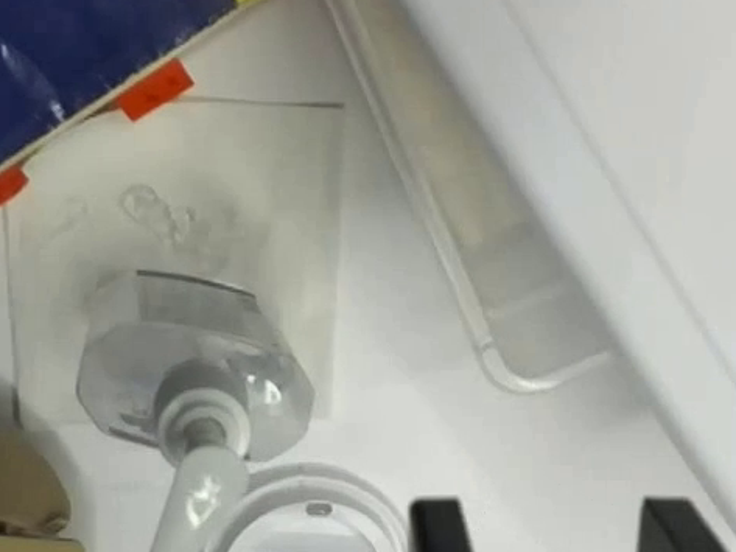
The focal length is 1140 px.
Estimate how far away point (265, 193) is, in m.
0.435
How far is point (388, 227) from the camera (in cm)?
44.7
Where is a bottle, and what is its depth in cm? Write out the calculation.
Position in the image: (190, 378)
Opposite edges: (120, 438), (302, 373)
Size in the image = sqrt((302 - 120)**2 + (438 - 373)**2) = 193 px
True size ~ 5.9 cm
Distance = focal length * true size / size in the image = 1140 * 5.9 / 193 = 34.8 cm
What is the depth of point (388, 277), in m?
0.454
